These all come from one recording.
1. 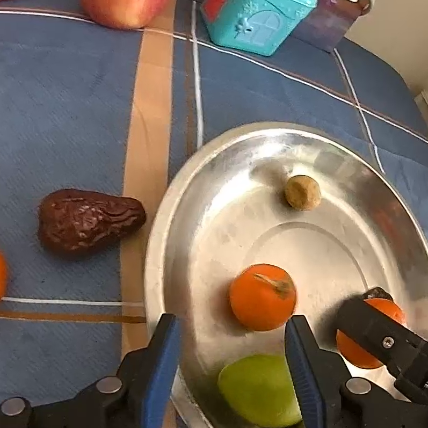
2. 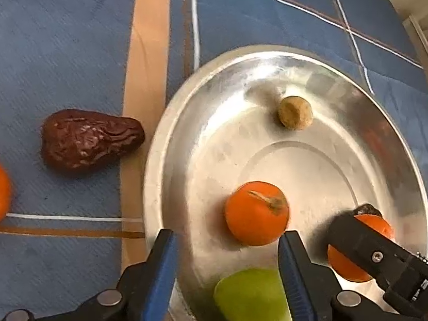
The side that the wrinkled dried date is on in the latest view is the left.
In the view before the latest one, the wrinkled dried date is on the left.
